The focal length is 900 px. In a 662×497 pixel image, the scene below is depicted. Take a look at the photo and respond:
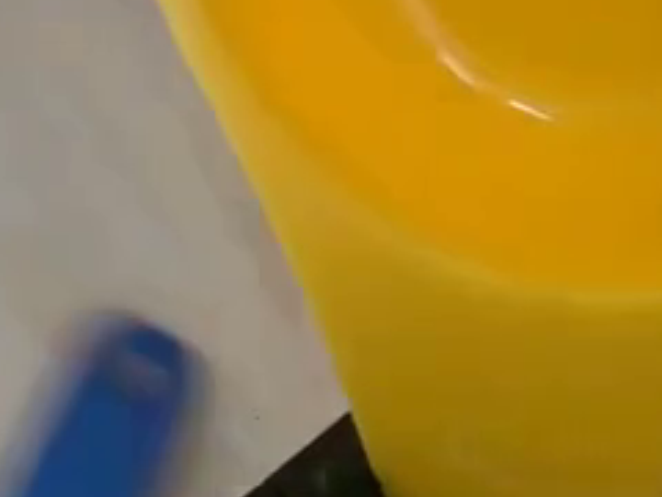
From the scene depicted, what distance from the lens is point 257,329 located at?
0.724 feet

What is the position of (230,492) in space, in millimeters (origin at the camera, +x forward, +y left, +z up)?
(230, 24, -61)

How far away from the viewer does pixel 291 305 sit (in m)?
0.22

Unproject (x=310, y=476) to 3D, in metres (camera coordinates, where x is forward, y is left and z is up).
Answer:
(0.076, 0.001, -0.019)

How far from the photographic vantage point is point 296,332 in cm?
21.7

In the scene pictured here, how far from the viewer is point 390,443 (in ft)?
0.27

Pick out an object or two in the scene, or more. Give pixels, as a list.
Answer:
- yellow plastic cup (619,117)

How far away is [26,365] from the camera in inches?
9.77

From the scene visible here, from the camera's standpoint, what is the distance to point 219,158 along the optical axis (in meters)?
0.22

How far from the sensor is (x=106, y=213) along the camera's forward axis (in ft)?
0.76

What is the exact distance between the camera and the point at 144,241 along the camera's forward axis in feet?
0.75
